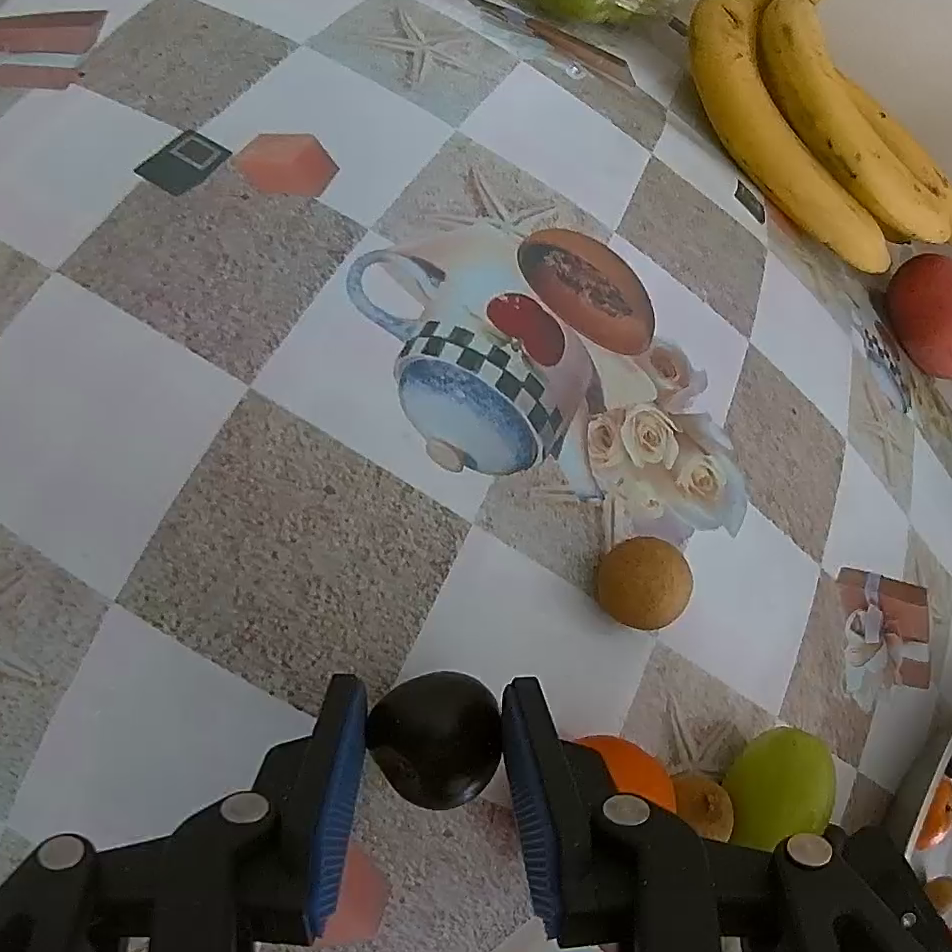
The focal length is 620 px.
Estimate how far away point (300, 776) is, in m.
0.084
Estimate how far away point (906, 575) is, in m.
0.226
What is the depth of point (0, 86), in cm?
13.2
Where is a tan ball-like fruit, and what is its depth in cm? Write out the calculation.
Pixel: (643, 581)
Edge pixels: (628, 627), (658, 538)
Size in pixels = √((658 - 628)² + (627 - 538)²) = 94 px
Physical size ≈ 2.5 cm
Distance from the camera = focal length · physical size / size in pixels = 620 · 2.5 / 94 = 16.5 cm
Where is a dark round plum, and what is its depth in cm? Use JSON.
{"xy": [434, 738], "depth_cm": 11.3}
